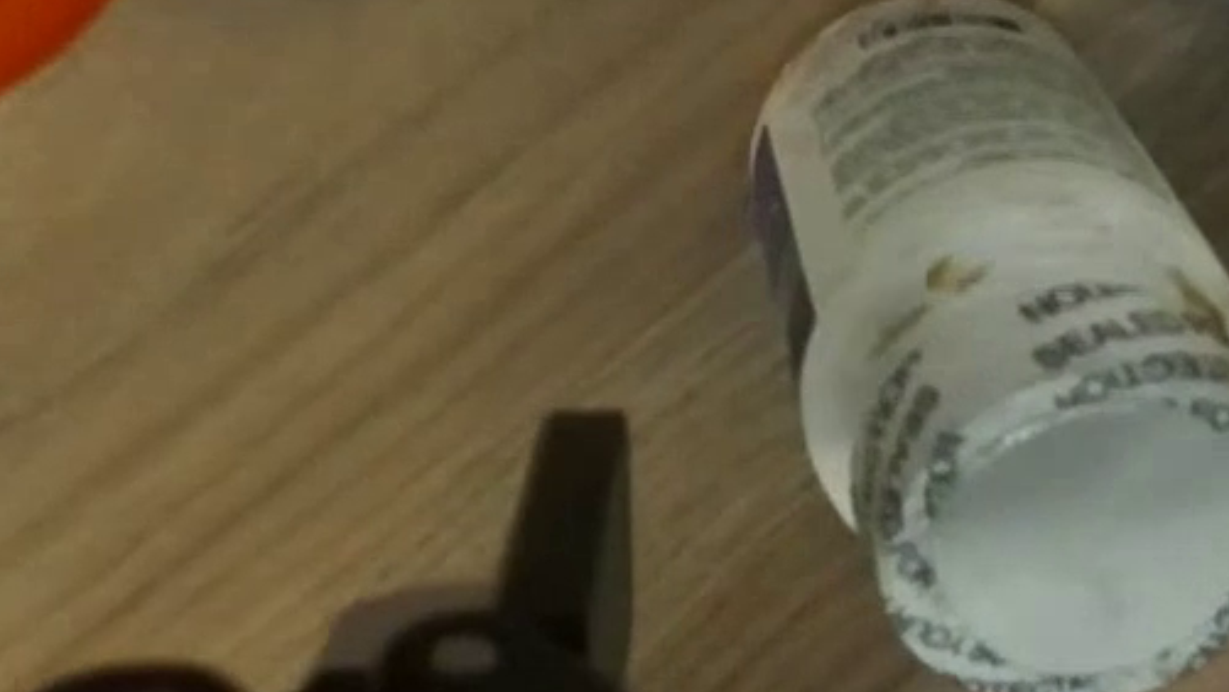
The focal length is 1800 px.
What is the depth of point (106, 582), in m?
0.253
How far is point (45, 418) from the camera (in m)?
0.239
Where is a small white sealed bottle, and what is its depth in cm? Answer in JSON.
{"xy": [1016, 249], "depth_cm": 16.7}
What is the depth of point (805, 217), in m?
0.194
